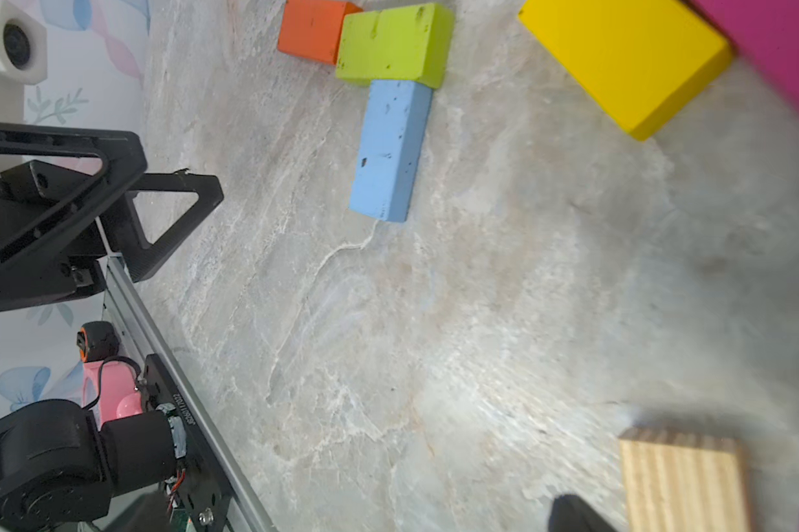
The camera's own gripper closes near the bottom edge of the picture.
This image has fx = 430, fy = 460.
### How far is the plain wood block at (692, 521) displaced sideways from the gripper fingers? (Unit: inches) Format: JSON Positive means right.
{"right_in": 3.7}

### The gripper must shift which way to line up with the yellow block at (621, 30), left or right? Format: JSON
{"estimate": "right"}

### What forward distance along the tool axis separates the fingertips from the plain wood block at (692, 521)? (Unit: inches) Format: JSON
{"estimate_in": 0.8}

### How far is the yellow block at (621, 30) beyond where the jaws currently end, along the gripper axis? (Unit: inches) Format: JSON
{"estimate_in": 3.6}

### In the gripper's frame of reference, is the plain wood block at (692, 521) up or down from the jaws' axis, and how much? (Unit: inches) Format: JSON Use signs: + is up.
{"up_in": -1.1}

